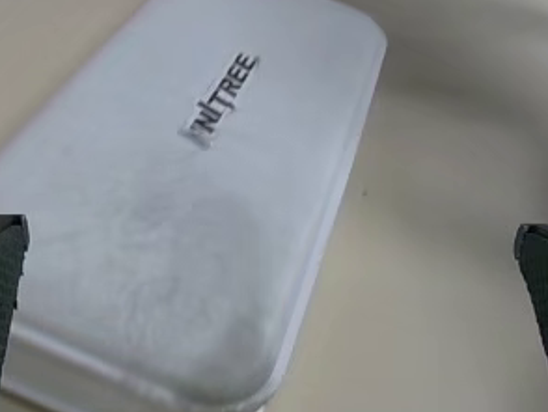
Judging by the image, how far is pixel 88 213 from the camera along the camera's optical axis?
0.161 m

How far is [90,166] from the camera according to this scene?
6.78 inches

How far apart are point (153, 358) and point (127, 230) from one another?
31 mm

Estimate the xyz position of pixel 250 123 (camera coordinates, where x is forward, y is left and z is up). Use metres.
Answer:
(0.203, 0.007, 0.023)

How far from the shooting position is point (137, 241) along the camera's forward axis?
15.9cm

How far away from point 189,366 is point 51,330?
1.10 inches

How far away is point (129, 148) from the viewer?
0.181m

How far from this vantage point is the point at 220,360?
0.479ft

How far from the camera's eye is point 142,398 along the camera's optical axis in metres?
0.143

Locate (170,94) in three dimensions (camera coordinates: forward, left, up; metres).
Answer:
(0.204, 0.029, 0.031)

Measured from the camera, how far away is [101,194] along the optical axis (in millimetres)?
166

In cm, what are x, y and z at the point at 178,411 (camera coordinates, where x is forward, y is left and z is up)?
(14.3, 1.9, -4.0)

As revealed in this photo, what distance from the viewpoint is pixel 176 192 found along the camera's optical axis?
173 mm

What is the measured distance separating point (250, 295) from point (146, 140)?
53 millimetres

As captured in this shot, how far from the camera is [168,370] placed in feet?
0.468
